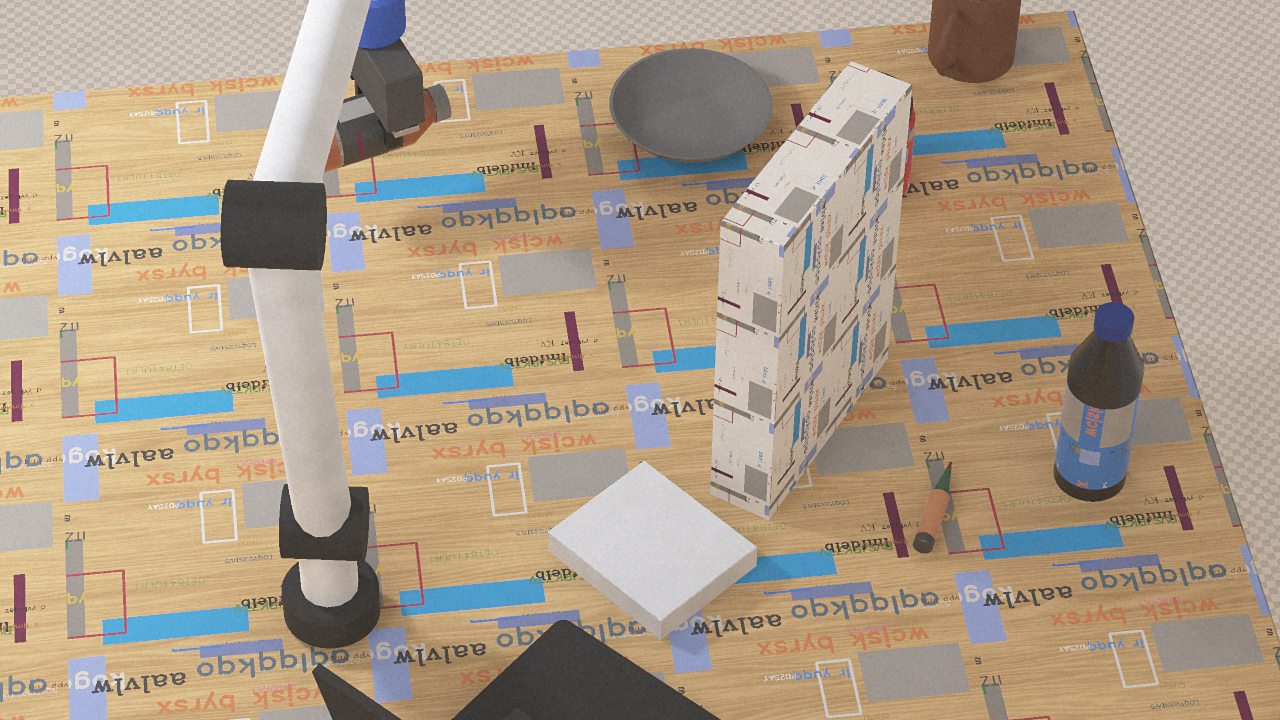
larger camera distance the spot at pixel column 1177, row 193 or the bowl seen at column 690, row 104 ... the spot at pixel column 1177, row 193
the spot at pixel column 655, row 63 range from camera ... 309 centimeters
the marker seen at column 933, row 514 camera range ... 274 centimeters
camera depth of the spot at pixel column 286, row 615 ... 267 centimeters
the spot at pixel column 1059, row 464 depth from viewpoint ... 277 centimeters
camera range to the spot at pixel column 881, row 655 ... 267 centimeters
